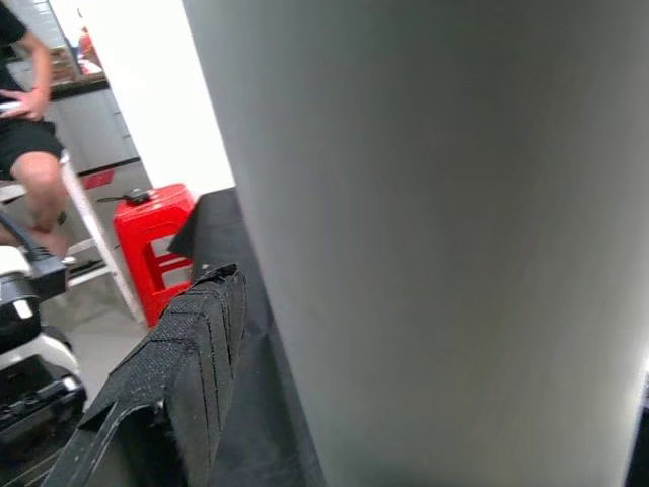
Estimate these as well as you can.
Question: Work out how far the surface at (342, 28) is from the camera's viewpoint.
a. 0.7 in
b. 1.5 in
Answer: b

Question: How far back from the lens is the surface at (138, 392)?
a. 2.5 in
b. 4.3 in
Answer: a

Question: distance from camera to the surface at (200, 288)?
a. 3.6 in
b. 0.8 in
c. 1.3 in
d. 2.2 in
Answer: a

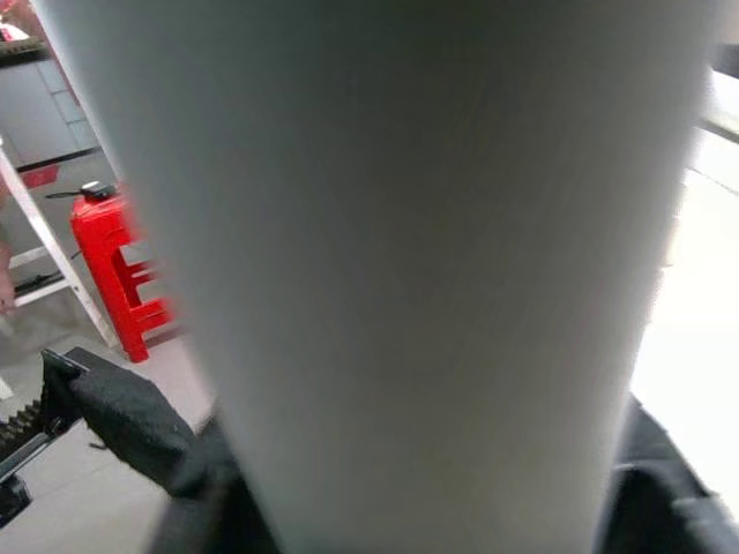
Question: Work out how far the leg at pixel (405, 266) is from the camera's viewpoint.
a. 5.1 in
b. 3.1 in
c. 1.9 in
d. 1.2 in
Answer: c

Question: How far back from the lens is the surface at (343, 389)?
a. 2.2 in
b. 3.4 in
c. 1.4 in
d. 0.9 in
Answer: a

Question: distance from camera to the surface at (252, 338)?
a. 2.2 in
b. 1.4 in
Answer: a

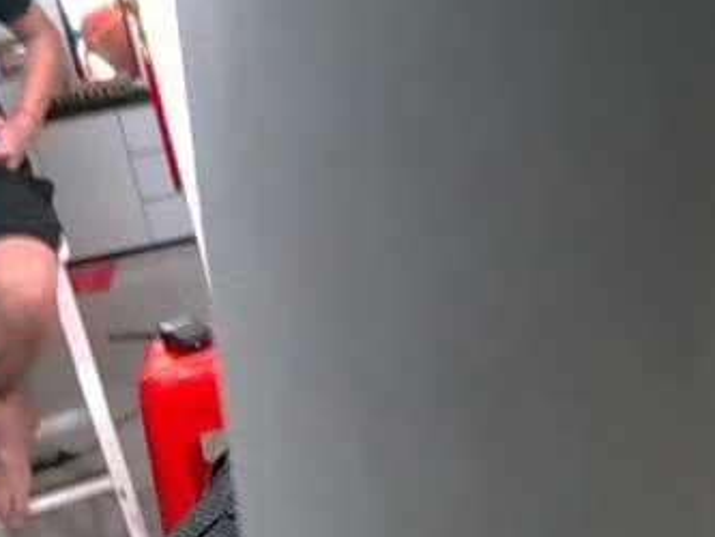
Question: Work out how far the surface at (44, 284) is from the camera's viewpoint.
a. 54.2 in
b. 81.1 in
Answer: a

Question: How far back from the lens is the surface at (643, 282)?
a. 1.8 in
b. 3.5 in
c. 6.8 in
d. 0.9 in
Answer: a

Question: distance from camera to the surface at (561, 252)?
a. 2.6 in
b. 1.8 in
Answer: b

